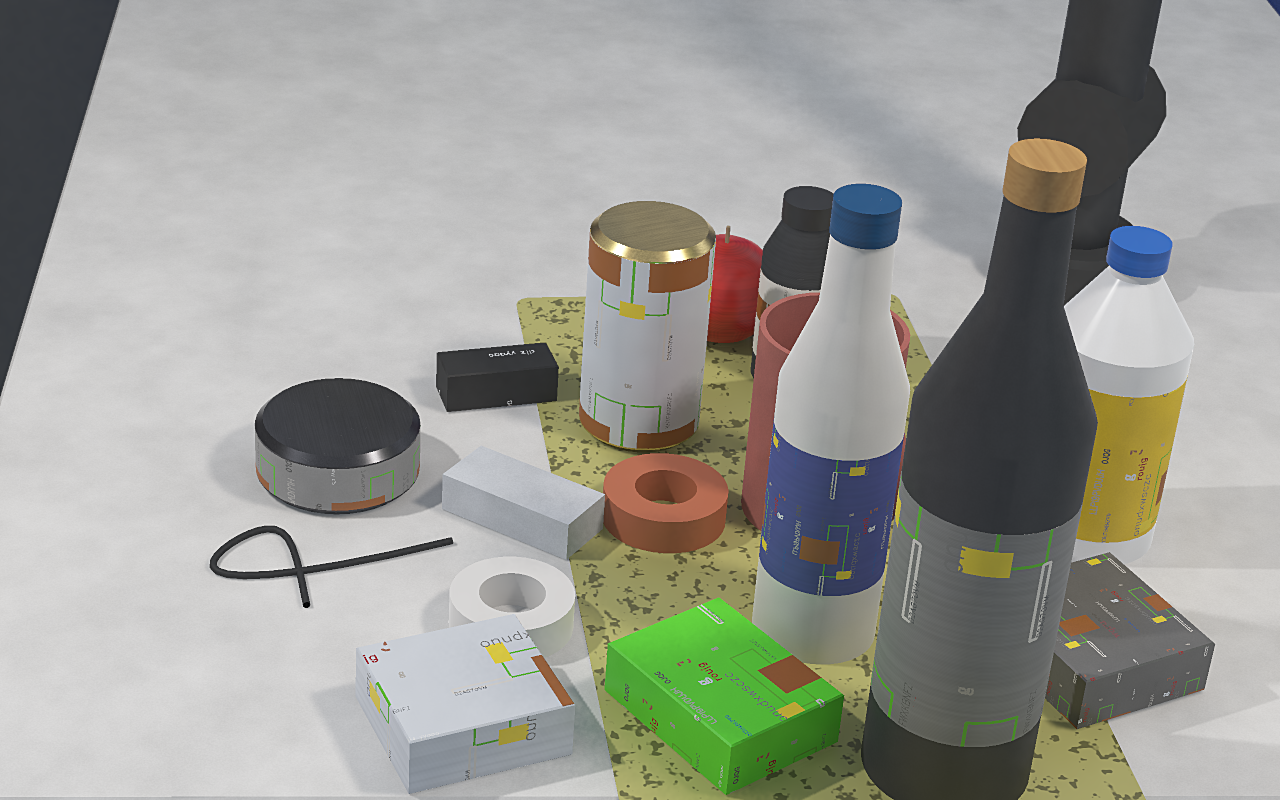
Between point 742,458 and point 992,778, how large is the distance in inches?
11.73

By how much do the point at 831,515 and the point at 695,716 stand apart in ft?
0.374

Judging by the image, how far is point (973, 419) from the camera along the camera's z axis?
93.3 cm

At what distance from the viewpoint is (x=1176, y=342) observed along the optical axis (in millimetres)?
1149

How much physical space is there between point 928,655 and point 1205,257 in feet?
1.997

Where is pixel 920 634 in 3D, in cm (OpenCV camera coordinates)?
(11.8, 9.8, 98.8)

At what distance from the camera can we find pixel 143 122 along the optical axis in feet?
5.188

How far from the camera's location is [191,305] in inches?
54.04

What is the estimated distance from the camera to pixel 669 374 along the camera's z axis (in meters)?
1.239

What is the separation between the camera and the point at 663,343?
1.227 m

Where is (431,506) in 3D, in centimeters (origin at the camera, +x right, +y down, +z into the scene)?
(-10.7, 5.5, 121.0)

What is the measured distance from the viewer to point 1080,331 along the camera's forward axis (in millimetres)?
1153

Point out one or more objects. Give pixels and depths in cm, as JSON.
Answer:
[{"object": "box", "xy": [723, 694], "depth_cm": 104.5}]

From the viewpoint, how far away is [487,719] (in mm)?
1019

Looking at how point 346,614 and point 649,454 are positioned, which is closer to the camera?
point 346,614

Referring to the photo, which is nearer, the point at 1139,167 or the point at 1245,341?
the point at 1245,341

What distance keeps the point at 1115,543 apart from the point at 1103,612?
0.086 metres

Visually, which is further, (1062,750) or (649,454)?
(649,454)
